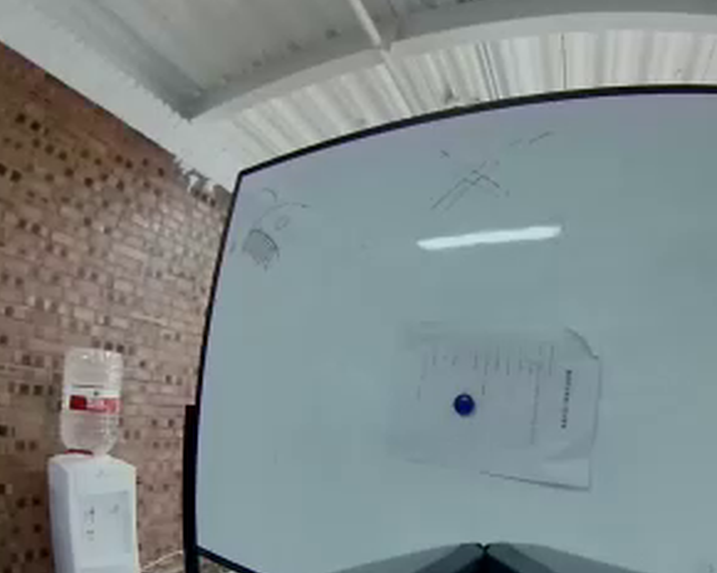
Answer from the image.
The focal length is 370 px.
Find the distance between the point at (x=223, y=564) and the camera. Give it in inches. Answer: 23.2 in
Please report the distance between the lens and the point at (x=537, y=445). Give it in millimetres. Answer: 381 mm
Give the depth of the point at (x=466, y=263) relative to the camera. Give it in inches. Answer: 20.0 in
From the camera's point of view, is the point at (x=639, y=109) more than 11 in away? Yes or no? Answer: Yes
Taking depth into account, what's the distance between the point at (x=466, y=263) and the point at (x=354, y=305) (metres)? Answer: 0.181 m
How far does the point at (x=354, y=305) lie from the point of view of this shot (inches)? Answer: 22.8 in
